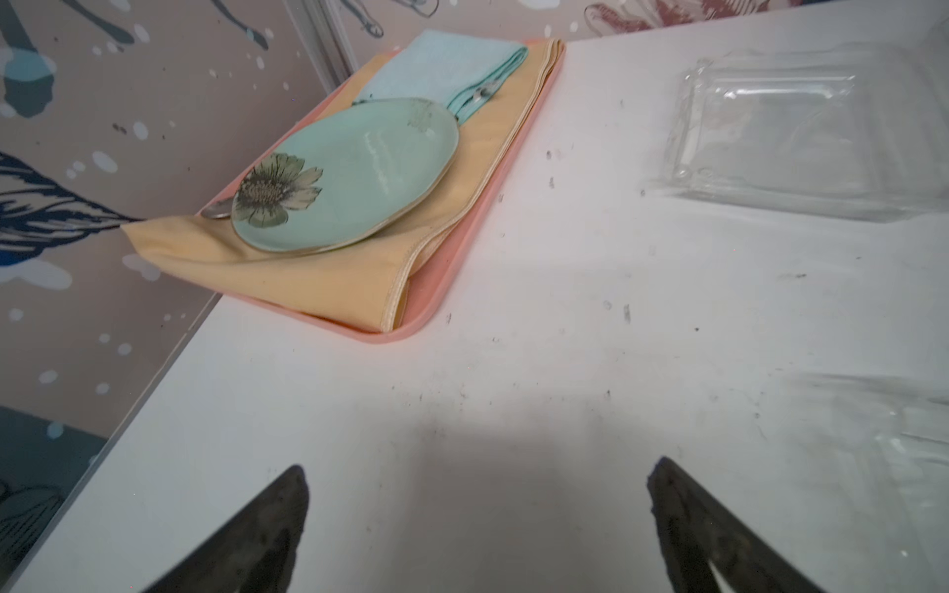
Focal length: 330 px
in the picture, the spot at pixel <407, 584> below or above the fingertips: below
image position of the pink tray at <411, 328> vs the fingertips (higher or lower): higher
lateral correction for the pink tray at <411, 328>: left
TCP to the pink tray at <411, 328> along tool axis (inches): 4.0
